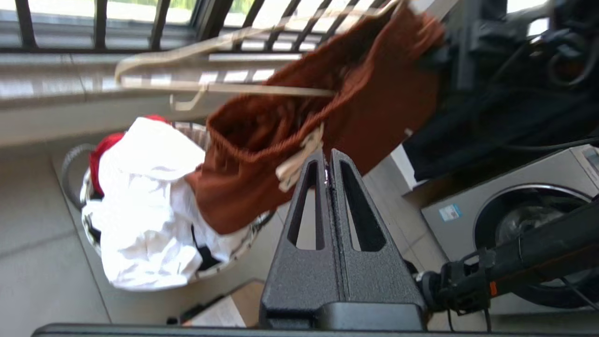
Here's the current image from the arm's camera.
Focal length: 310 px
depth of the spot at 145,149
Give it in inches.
Its depth is about 23 in.
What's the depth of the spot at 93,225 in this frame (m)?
0.57 m or so.
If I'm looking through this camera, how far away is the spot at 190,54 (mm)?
It's 921 mm away.
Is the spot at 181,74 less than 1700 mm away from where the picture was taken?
Yes
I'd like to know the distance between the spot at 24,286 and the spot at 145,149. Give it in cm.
They're about 54 cm apart.
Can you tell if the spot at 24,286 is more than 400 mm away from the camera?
Yes
